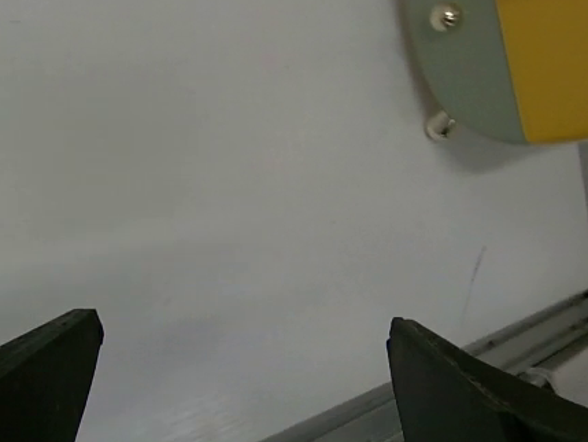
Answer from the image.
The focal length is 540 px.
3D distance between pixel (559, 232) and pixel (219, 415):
47.5 cm
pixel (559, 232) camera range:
64.0 cm
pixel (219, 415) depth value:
34.7 cm
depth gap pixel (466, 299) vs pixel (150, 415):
20.1 cm
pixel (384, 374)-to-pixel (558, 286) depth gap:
18.0 cm
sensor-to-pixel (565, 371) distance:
58.8 cm
